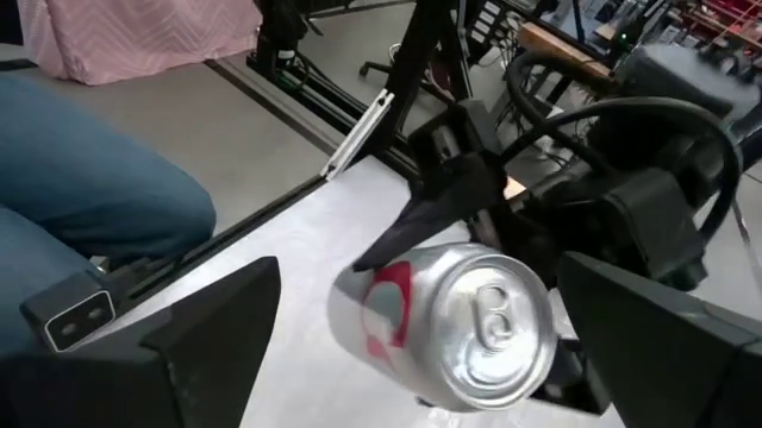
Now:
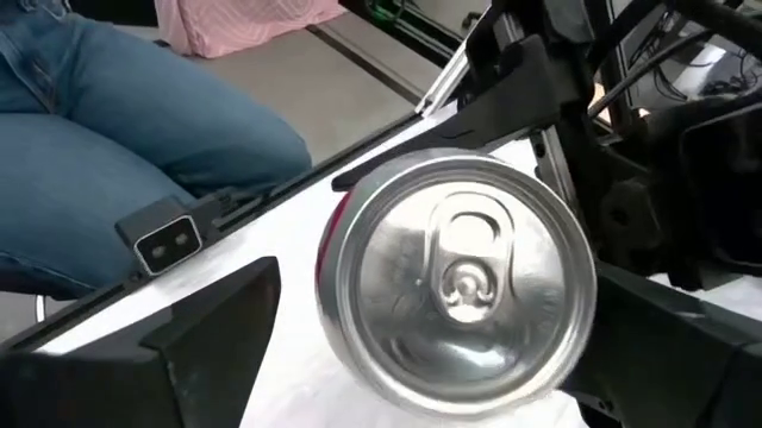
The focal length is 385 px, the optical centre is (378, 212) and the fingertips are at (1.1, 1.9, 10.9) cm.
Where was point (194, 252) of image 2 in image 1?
[107, 323]
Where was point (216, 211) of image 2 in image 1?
[130, 281]
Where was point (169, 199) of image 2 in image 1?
[82, 274]
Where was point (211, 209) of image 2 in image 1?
[125, 280]
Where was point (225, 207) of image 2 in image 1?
[140, 277]
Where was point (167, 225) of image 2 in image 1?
[82, 301]
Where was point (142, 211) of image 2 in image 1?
[51, 289]
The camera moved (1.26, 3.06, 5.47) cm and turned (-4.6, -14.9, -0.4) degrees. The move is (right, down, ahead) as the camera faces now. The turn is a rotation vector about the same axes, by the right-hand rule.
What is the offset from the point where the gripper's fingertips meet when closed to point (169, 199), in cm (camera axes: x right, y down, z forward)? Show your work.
Same point in image 1: (82, 274)
Lens distortion: small
Corrected for the turn = (82, 274) rotated by (4.6, 14.9, 0.4) degrees = (219, 235)
Parallax in x = 219 - 169 = 50 px
Pixels from centre = 219 - 378 = -159 px
Depth = (focal length * move right - pixels from centre * move ahead) / parallax = (385 * 1.26 - (-159) * 5.47) / 50 = (485.1 - (-869.73)) / 50 = 1354.83 / 50 = 27.1 cm
Right of the camera: about -14.8 cm
Down from the camera: about -1.0 cm
Offset = (right, down, depth) - fingertips = (-14.8, -1.0, 27.1) - (1.1, 1.9, 10.9) = (-15.9, -2.9, 16.2) cm
Between the fingers? no
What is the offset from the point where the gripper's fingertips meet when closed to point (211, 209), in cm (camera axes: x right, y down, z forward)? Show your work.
Same point in image 1: (125, 280)
Lens distortion: small
Corrected for the turn = (125, 280) rotated by (4.6, 14.9, 0.4) degrees = (251, 241)
Parallax in x = 251 - 211 = 40 px
Pixels from centre = 251 - 378 = -127 px
Depth = (focal length * move right - pixels from centre * move ahead) / parallax = (385 * 1.26 - (-127) * 5.47) / 40 = (485.1 - (-694.69)) / 40 = 1179.79 / 40 = 29.5 cm
Right of the camera = (x - centre x) * depth / focal length = (211 - 378) * 29.5 / 385 = -12.8 cm
Down from the camera = (y - centre y) * depth / focal length = (209 - 212) * 29.5 / 385 = -0.2 cm
Offset = (right, down, depth) - fingertips = (-12.8, -0.2, 29.5) - (1.1, 1.9, 10.9) = (-13.9, -2.1, 18.6) cm
Between the fingers? no
